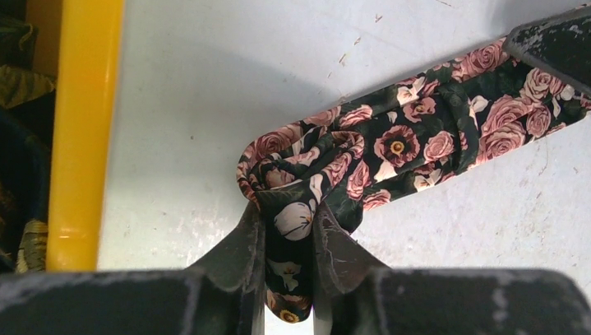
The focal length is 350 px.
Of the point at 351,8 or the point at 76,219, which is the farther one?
the point at 351,8

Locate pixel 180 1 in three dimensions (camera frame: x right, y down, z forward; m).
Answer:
(-0.046, -0.067, 0.141)

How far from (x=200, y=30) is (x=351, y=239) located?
10.7 centimetres

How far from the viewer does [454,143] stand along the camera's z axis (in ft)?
0.62

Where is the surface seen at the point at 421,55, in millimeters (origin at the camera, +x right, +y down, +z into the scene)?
(67, -59, 185)

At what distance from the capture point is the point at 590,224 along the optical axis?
28.2 cm

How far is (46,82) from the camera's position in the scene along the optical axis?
109 mm

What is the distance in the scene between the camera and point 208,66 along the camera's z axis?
151mm

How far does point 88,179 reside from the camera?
0.09 metres

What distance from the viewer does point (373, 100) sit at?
17.8 cm

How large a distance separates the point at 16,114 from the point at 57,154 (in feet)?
0.12

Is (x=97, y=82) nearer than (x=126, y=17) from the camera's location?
Yes

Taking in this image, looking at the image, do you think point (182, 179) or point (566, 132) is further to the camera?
point (566, 132)

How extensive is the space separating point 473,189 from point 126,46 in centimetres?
21.0

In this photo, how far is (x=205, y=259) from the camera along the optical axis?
84 millimetres

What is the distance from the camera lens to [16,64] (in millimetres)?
111

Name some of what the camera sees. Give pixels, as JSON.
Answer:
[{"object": "tie", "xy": [409, 142]}]

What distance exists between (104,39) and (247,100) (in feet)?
0.27
